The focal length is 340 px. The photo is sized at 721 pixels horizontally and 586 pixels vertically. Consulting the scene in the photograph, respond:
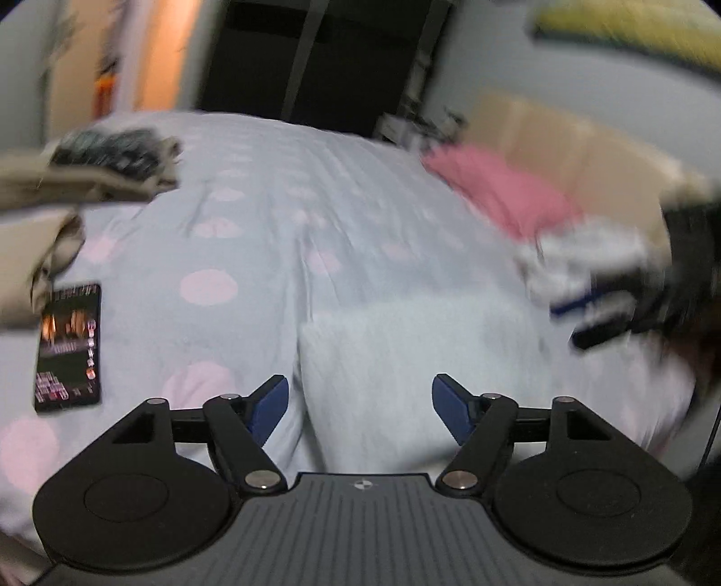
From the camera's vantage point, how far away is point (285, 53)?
176.1 centimetres

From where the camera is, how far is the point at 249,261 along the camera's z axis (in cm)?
43.3

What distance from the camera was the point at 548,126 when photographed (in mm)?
1151

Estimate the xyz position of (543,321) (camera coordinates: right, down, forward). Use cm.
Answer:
(34.0, 4.9, 56.6)

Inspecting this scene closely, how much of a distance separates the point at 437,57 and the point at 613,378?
8.064 ft

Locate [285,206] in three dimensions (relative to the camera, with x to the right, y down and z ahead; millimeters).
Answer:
(-148, -168, 604)

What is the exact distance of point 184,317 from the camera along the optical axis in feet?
1.050

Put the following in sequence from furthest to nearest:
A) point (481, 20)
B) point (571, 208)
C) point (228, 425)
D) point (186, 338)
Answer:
1. point (481, 20)
2. point (571, 208)
3. point (186, 338)
4. point (228, 425)

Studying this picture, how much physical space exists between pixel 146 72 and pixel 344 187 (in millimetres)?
3059

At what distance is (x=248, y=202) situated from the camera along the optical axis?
57.4cm

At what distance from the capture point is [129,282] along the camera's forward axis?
324 millimetres

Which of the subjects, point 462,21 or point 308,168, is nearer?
point 308,168

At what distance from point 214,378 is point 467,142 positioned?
71.25 inches

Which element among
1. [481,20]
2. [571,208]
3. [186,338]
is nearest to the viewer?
[186,338]

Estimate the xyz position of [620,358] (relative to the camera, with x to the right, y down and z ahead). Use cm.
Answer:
(55.3, 13.6, 55.3)

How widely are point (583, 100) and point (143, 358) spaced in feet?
5.432

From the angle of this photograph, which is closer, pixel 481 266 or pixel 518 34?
pixel 481 266

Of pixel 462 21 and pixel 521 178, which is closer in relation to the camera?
pixel 521 178

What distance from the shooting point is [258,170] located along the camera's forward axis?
731 mm

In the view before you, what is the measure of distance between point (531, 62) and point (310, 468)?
75.59 inches

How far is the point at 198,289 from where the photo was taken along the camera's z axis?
1.175 feet

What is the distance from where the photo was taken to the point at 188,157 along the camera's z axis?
68.9 centimetres

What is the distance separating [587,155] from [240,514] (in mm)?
1405
